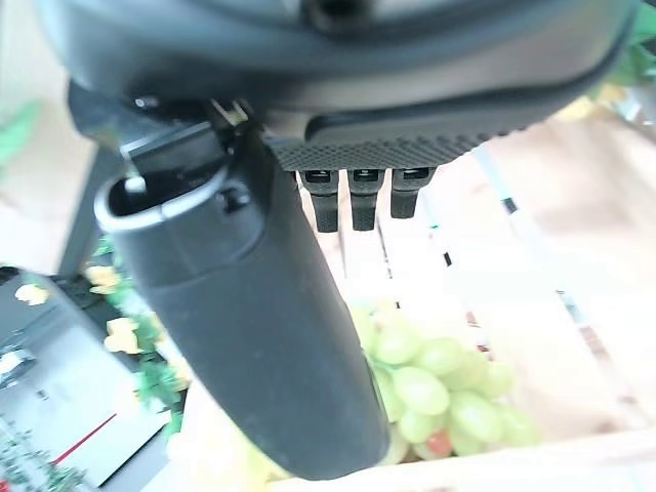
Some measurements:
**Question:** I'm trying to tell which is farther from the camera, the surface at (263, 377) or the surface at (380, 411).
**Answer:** the surface at (380, 411)

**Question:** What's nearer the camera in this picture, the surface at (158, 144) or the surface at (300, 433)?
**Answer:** the surface at (158, 144)

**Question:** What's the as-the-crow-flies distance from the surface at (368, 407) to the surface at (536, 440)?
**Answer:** 0.159 m

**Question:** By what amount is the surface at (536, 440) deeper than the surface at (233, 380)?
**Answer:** 0.110 m

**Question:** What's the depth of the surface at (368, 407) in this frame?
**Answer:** 0.080 m

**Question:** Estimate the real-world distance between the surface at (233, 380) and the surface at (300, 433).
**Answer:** 0.023 m

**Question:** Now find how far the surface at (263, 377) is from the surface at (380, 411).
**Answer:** 0.042 m

